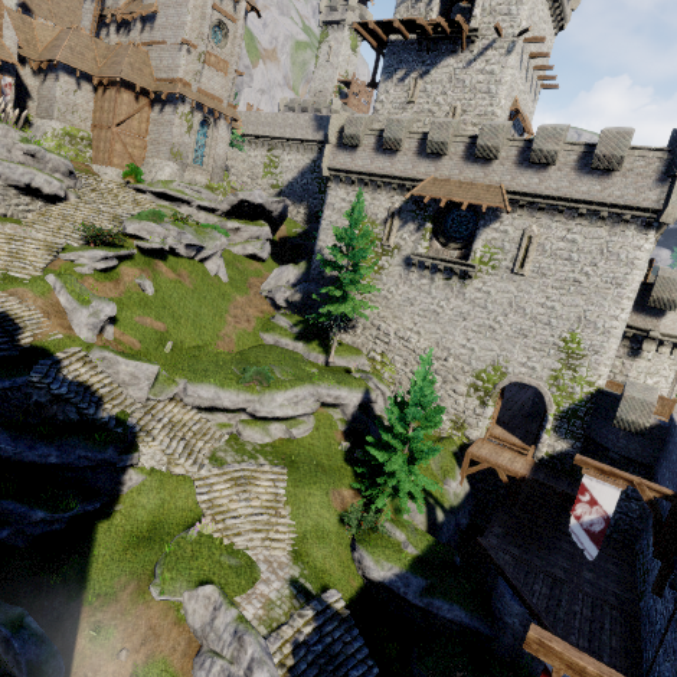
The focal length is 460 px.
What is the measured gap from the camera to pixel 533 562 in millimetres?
20846

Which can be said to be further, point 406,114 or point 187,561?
point 406,114

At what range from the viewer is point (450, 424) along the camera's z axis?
2870 centimetres

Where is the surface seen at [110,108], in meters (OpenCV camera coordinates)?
(-17.58, -17.69, 34.17)

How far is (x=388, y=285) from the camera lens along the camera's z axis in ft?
101

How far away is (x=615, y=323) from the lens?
2445 centimetres

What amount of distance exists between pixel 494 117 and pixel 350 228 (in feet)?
44.5

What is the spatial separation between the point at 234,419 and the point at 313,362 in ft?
23.6

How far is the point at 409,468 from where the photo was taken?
74.0 feet

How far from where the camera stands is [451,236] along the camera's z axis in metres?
29.1

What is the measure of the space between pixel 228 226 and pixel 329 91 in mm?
46902

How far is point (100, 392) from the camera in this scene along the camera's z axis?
19789mm

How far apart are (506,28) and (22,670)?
4040 cm

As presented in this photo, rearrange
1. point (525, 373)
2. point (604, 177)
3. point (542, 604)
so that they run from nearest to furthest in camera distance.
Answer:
point (542, 604) < point (604, 177) < point (525, 373)

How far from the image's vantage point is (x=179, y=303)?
90.5ft

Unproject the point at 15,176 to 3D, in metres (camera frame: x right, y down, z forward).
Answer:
(-18.11, -9.08, 24.76)

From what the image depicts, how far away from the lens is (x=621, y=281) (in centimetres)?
2411

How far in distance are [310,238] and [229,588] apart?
34.4 metres

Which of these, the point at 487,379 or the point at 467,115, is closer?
the point at 487,379

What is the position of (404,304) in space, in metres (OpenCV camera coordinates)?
(4.22, -2.25, 30.21)

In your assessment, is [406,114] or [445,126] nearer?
[445,126]

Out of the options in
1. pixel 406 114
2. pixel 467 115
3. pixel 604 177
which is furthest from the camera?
pixel 406 114

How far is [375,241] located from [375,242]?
9 cm
